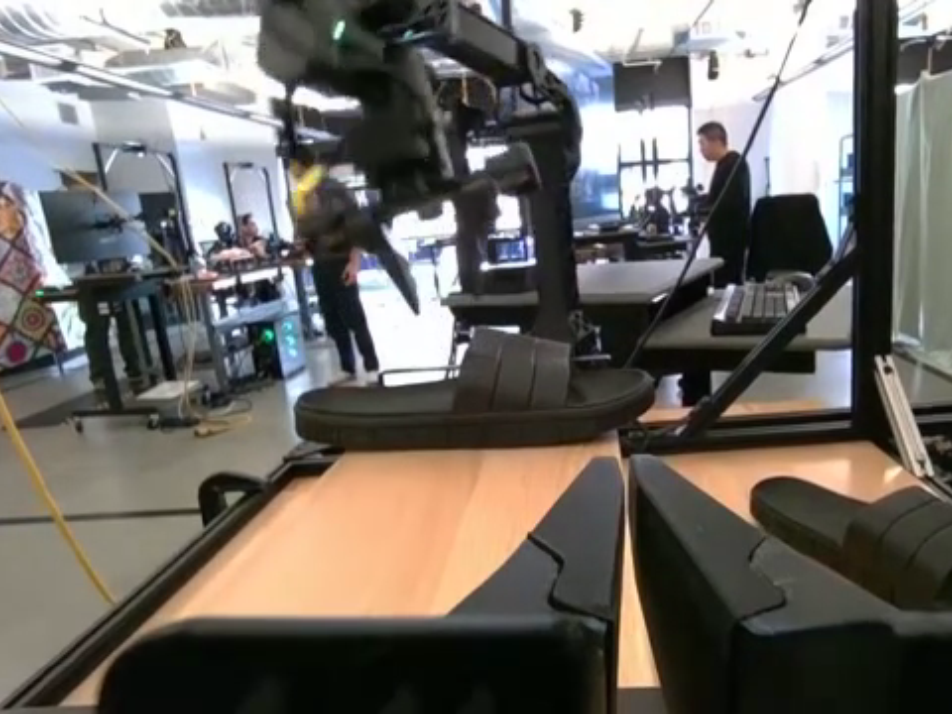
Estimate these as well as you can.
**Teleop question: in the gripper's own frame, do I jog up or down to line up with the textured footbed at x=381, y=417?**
down

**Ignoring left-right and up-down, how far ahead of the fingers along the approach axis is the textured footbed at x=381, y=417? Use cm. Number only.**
32.8

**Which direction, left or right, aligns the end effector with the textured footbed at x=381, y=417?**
left

